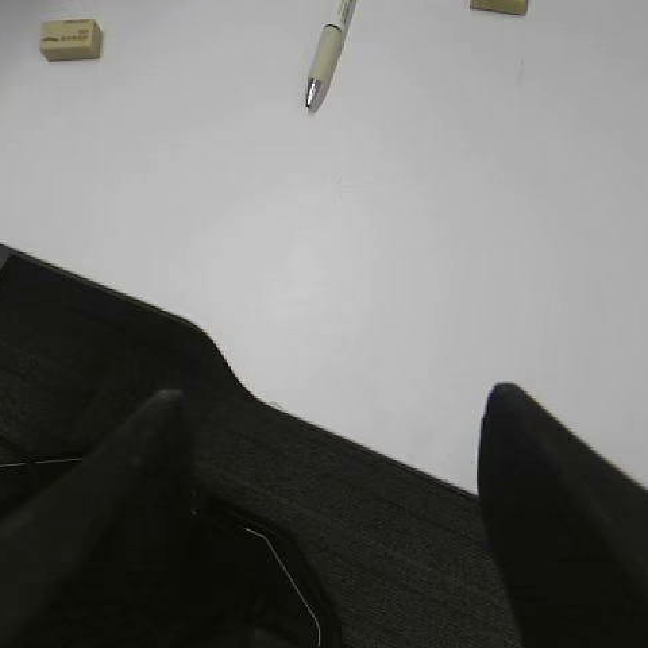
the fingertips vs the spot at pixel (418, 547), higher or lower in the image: Higher.
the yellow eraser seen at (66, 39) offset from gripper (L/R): Left 0.16 meters.
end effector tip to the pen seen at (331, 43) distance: 0.32 meters.
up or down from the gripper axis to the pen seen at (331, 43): Up.
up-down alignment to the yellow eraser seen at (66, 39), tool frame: Up 0.05 meters.
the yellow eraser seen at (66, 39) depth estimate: 0.40 meters.
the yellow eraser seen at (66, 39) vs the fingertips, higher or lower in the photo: Higher.
